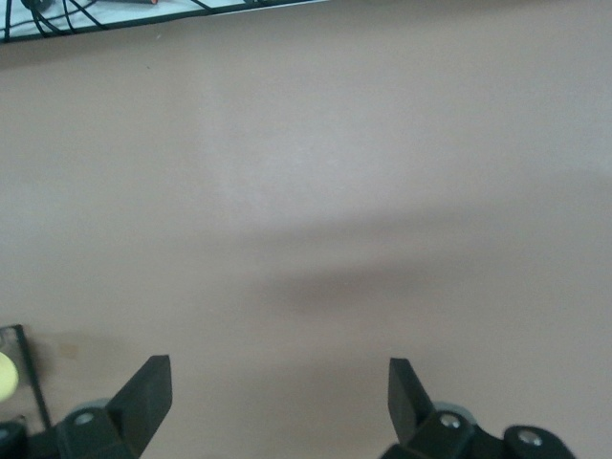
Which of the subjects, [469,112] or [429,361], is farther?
[429,361]

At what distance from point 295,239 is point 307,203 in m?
0.055

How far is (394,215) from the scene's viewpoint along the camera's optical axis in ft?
1.728

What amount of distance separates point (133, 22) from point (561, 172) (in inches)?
24.85

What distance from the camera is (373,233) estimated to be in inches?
20.89

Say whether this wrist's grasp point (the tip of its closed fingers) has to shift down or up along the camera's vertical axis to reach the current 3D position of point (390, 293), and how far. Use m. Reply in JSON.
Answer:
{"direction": "down", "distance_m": 0.031}

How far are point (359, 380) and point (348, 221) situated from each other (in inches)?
9.47

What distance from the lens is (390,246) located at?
0.532m

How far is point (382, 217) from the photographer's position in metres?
0.527

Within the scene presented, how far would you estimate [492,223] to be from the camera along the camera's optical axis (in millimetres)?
523

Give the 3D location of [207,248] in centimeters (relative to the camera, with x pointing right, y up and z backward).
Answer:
(-14.8, -2.5, -54.2)

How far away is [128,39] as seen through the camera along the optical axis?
0.513m

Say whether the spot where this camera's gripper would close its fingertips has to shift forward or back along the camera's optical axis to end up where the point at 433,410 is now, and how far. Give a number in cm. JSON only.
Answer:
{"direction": "back", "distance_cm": 5.0}

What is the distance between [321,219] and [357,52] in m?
0.235

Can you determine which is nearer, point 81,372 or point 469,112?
point 469,112

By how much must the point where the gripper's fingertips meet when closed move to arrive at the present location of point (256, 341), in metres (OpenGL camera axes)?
(-0.067, -0.107, -0.391)

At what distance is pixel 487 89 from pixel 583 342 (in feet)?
1.287

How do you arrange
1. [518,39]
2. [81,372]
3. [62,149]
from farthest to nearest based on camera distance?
[81,372] → [62,149] → [518,39]

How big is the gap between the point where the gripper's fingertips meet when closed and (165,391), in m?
0.049

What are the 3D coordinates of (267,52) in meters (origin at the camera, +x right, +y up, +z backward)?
(-0.057, 0.247, -0.509)

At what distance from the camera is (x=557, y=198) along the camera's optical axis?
1.691ft

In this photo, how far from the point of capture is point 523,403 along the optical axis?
0.549 meters

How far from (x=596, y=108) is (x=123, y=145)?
66.1 centimetres

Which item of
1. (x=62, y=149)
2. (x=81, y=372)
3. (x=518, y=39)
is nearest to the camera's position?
(x=518, y=39)

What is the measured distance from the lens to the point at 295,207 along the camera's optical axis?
53.0 cm

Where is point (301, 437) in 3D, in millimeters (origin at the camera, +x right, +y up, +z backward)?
(-10, -320, -569)

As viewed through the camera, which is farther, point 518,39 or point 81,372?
point 81,372
